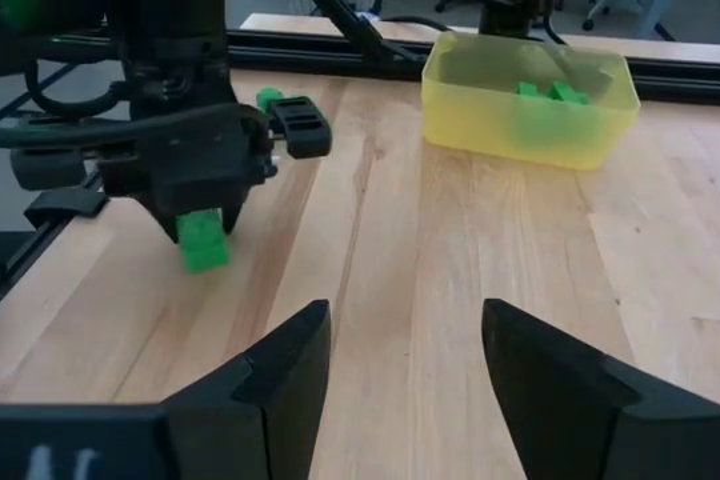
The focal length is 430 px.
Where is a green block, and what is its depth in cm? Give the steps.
Location: (203, 246)
Edge pixels: (179, 245), (225, 237)
Apparent size = √((225 - 179)² + (245 - 237)²) = 47 px
Physical size ≈ 3.1 cm
Distance from the camera = focal length · physical size / apparent size = 430 · 3.1 / 47 = 28.4 cm
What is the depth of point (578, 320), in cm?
28.1
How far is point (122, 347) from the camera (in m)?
0.27
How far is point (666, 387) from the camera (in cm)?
6.3
